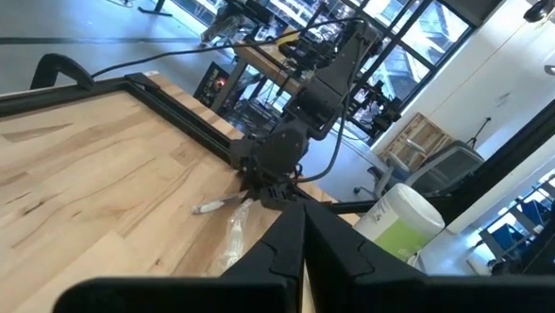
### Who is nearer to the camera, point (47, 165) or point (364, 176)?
point (47, 165)

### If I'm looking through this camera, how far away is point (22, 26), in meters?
2.24 metres

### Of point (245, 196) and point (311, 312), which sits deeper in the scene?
point (245, 196)

